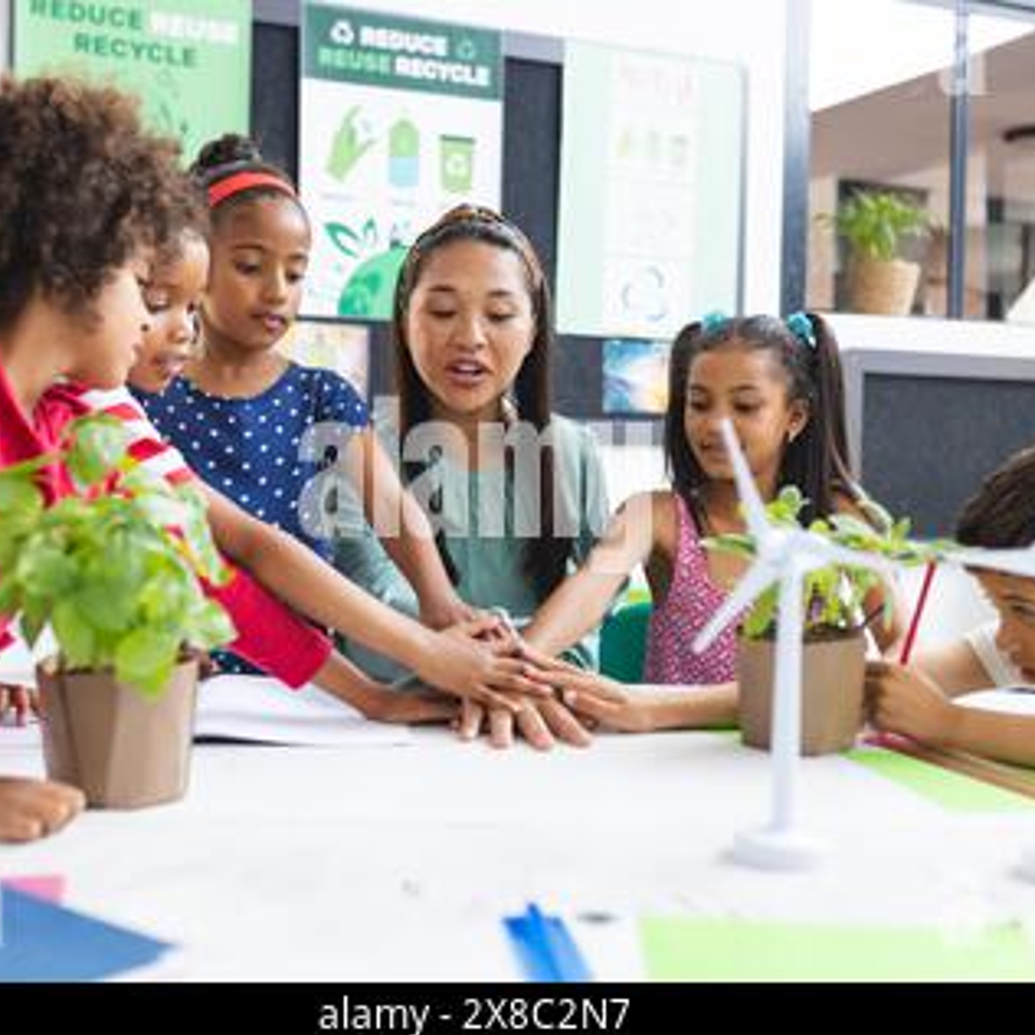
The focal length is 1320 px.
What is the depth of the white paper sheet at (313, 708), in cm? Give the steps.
Opposite edges: (194, 720), (407, 730)
True size ≈ 17.6 cm
Size in pixels = √((407 - 194)² + (730 - 720)²) = 213 px
Distance = focal length · true size / size in pixels = 1320 · 17.6 / 213 = 109.1 cm
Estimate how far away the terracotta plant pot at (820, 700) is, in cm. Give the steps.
Opposite edges: (738, 692), (865, 692)
True size ≈ 9.6 cm
Size in pixels = 865 - 738 = 127 px
Distance = focal length · true size / size in pixels = 1320 · 9.6 / 127 = 99.8 cm
